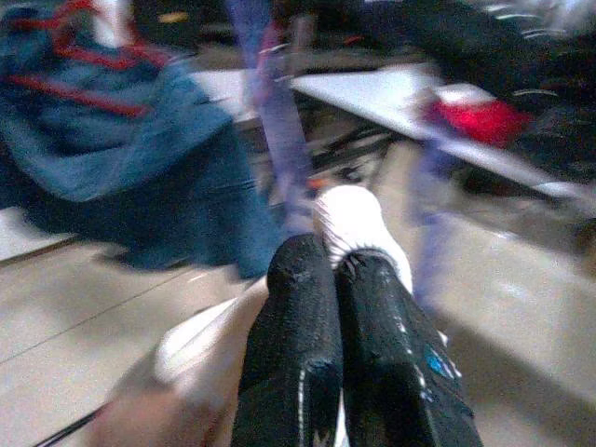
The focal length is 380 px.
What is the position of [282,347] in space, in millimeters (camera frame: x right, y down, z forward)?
(-3, 20, 61)

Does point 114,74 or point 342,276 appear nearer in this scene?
point 342,276

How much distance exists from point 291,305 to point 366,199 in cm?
4.2

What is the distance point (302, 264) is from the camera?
0.075 m

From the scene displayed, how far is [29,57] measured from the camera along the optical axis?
1.351 ft

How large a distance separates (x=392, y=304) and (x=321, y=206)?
3.2 cm

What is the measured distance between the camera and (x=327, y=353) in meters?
0.059

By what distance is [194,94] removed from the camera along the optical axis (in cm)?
40.3

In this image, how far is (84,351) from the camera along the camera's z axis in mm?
902

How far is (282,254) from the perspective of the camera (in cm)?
8.0

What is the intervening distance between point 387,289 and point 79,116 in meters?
0.481

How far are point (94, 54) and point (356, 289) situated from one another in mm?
478

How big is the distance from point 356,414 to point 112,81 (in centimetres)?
47.5

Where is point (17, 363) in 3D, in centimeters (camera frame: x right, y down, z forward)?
(-64.6, 31.4, 85.4)

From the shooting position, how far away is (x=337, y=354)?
0.061 m

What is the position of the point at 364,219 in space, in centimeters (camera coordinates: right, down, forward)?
(1.5, -0.1, 9.0)

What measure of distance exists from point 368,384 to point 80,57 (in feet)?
1.636

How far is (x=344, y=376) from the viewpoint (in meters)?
0.065

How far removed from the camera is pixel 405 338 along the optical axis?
60 mm
